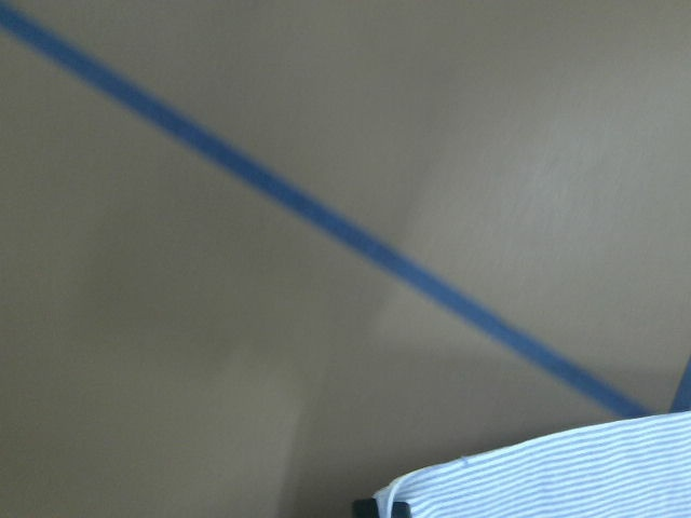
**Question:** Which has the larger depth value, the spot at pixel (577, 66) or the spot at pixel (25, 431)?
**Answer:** spot at pixel (577, 66)

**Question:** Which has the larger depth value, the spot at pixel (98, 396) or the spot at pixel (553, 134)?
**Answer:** spot at pixel (553, 134)

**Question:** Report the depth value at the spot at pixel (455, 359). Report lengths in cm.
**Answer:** 21.7

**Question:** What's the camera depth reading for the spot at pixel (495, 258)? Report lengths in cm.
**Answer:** 22.4

